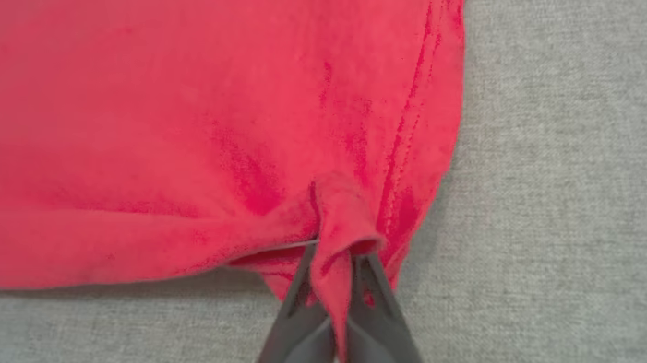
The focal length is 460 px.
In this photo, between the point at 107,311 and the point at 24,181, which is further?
the point at 24,181

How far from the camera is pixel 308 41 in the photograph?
17.8 cm

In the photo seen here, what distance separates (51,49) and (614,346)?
26.4 cm

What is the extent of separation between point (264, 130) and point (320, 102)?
0.022 metres

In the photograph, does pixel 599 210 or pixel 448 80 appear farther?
pixel 448 80

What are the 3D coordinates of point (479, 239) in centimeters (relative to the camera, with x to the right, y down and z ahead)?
(4.5, 1.7, 13.1)

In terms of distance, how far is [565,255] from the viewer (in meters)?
0.123

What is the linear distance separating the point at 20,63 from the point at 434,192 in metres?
0.218

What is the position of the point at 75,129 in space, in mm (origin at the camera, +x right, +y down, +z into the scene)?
(-101, -21, 185)

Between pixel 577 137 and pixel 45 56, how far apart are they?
0.781 feet

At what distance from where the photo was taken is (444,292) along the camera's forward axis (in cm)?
12.6

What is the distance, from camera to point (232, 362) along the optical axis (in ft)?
0.430

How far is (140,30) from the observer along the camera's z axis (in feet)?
0.701

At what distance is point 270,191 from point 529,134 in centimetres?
8.4

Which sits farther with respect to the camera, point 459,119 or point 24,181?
point 24,181

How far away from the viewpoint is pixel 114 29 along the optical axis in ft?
0.724

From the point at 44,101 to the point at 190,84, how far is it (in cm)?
7.3

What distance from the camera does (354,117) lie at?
15.3 centimetres

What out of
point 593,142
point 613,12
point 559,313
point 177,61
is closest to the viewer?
point 559,313

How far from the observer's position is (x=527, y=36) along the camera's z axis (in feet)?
0.541

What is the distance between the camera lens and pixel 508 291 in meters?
0.122

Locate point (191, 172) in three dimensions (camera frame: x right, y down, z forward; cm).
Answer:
(-4.6, -0.3, 15.9)

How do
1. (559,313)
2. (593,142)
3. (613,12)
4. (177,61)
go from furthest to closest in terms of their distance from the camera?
(177,61) → (613,12) → (593,142) → (559,313)
